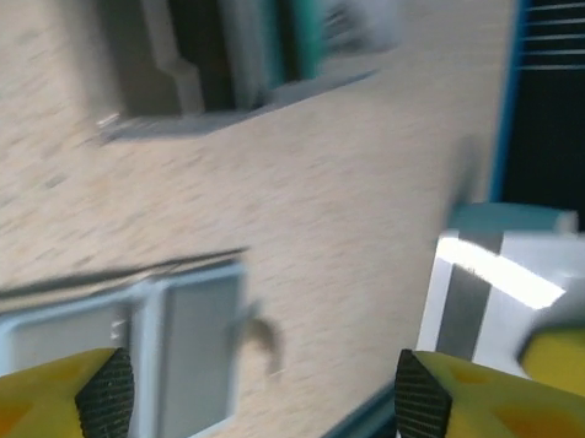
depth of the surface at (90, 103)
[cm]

18.5 cm from the camera.

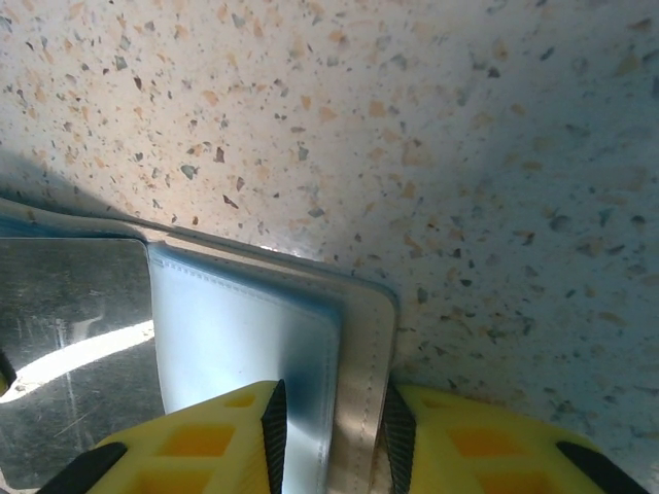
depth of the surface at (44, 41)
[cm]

9.3 cm from the camera.

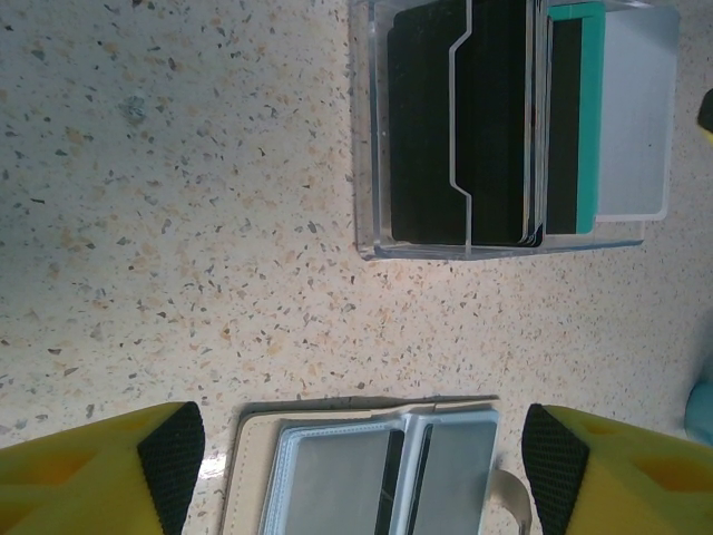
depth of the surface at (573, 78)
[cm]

17.3 cm from the camera.

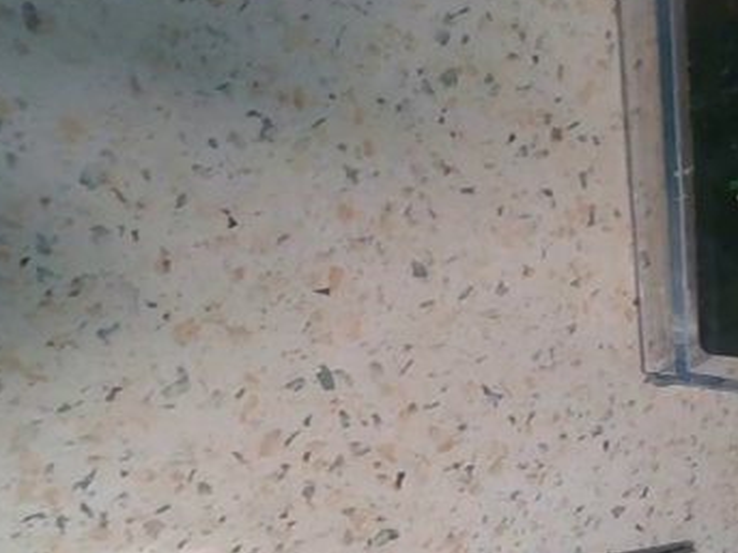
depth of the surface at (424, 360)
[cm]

16.2 cm from the camera.

